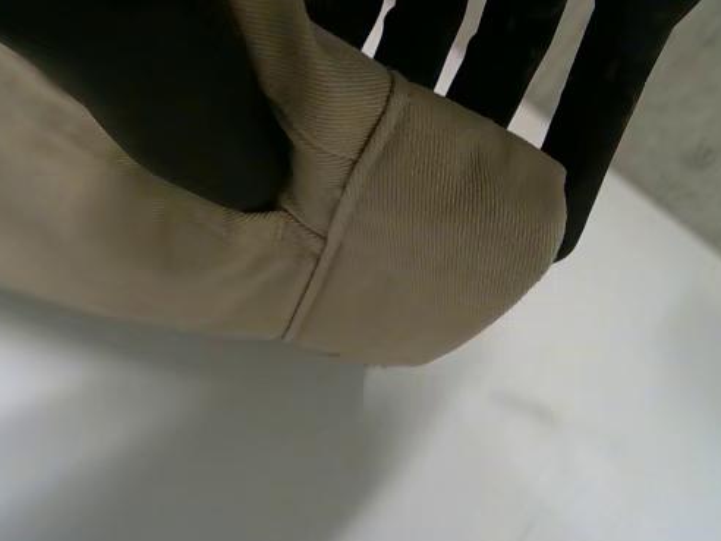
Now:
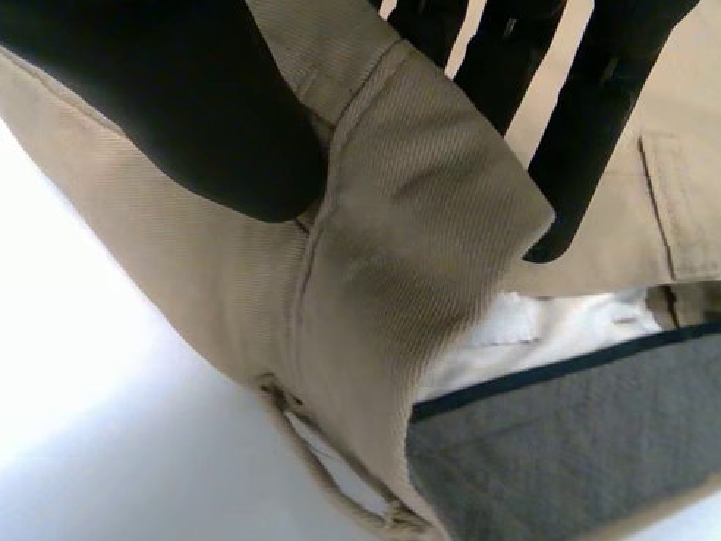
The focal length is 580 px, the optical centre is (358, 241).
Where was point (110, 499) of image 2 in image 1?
out of view
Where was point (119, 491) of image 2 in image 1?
out of view
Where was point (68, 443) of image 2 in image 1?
out of view
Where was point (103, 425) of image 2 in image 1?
out of view
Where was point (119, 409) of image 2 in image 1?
out of view
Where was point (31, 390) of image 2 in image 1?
out of view
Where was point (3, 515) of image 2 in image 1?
out of view
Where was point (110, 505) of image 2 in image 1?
out of view
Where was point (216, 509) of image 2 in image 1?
out of view
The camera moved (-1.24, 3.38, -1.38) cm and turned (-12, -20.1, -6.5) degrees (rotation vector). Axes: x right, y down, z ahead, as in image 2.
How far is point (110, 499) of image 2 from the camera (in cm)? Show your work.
Match in image 1: out of view, so can't triangulate
Estimated depth ≈ 14.4 cm
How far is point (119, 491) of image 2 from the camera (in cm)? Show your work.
Match in image 1: out of view, so can't triangulate
Estimated depth ≈ 14.5 cm
